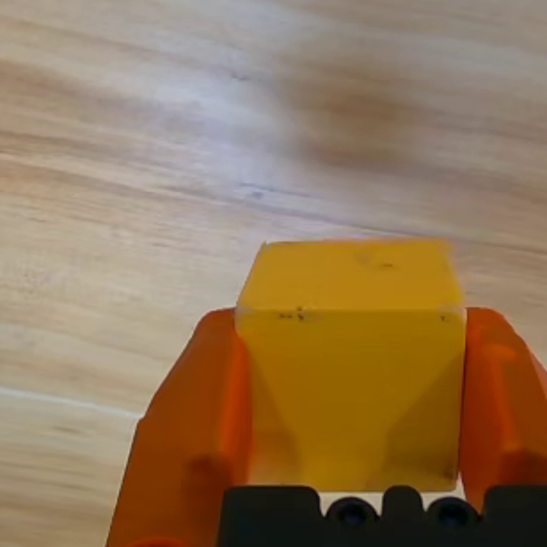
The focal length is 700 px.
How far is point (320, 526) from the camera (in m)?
0.078
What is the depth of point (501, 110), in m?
0.225
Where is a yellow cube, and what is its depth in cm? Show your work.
Position in the image: (348, 325)
Opposite edges: (251, 364), (462, 364)
Size in the image = 462 − 251 = 211 px
Actual size ≈ 3.9 cm
Distance = focal length × actual size ÷ size in the image = 700 × 3.9 ÷ 211 = 12.9 cm
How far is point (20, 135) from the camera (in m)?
0.229
